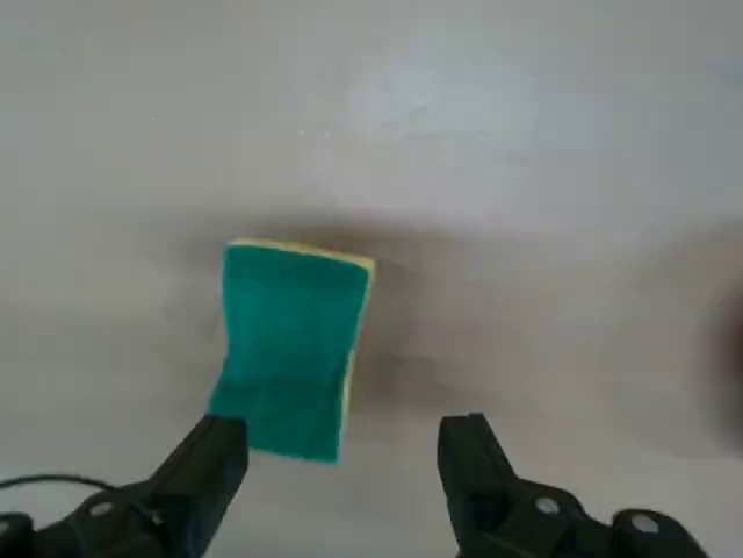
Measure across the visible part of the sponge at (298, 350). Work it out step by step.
True size ~ 6.2 cm
Edge pixels: (228, 337), (352, 361)
Size in pixels = sqrt((352 - 228)**2 + (361 - 337)**2) = 126 px
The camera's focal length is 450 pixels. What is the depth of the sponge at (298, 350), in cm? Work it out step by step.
Distance from the camera = focal length * true size / size in pixels = 450 * 6.2 / 126 = 22.1 cm
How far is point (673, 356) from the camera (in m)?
0.24
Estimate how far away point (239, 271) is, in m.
0.21
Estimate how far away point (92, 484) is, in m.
0.27
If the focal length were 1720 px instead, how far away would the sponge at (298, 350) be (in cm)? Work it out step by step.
Distance from the camera = focal length * true size / size in pixels = 1720 * 6.2 / 126 = 84.6 cm
